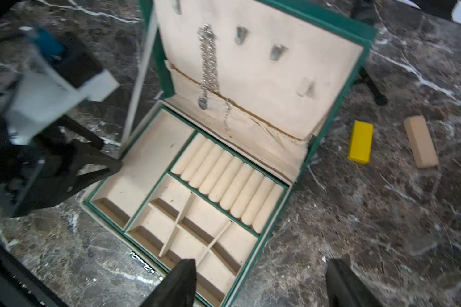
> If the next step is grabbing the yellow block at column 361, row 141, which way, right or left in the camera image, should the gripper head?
Right.
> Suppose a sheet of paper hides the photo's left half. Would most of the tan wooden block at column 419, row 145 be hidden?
No.
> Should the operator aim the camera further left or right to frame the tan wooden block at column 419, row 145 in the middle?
Right.
